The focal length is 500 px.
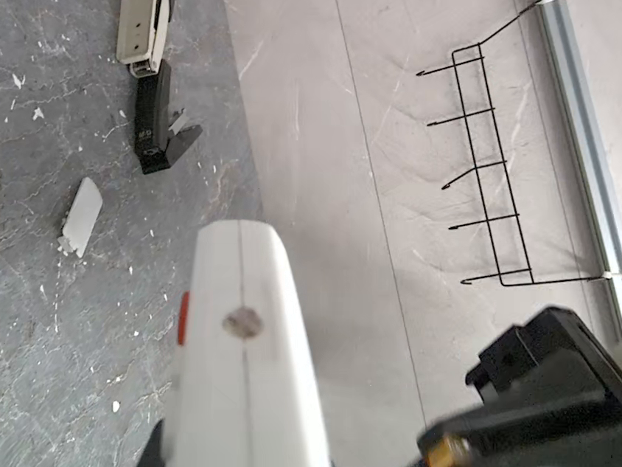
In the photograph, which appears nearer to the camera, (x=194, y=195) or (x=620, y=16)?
(x=194, y=195)

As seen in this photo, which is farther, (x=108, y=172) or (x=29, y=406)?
(x=108, y=172)

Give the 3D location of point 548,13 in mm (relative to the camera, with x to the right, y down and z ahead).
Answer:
(333, -296, 735)

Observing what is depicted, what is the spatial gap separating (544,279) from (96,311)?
0.66m

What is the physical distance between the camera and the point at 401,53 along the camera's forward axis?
2.630 feet

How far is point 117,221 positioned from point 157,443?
1.102 feet

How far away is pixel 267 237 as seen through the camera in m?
0.08

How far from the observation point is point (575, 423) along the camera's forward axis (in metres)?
0.22

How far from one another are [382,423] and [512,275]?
0.30 m

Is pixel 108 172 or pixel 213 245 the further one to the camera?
pixel 108 172

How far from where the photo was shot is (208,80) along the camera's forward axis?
657 millimetres

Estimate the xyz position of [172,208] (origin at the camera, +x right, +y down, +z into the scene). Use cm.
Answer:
(-14.3, -2.5, 48.9)

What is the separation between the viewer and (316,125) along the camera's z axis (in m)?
0.84

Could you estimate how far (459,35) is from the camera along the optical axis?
0.78 meters

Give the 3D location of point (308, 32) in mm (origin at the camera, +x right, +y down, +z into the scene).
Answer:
(-7, -321, 822)

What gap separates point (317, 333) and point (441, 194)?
0.964 ft

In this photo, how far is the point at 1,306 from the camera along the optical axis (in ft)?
0.88

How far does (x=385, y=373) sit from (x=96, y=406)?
23.19 inches

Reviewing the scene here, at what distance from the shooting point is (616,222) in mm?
752

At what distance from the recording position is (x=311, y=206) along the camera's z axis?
0.85 m

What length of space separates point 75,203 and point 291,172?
540 millimetres

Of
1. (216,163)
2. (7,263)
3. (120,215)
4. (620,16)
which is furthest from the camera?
(620,16)

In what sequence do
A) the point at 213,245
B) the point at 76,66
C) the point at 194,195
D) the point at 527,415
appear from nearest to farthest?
1. the point at 213,245
2. the point at 527,415
3. the point at 76,66
4. the point at 194,195
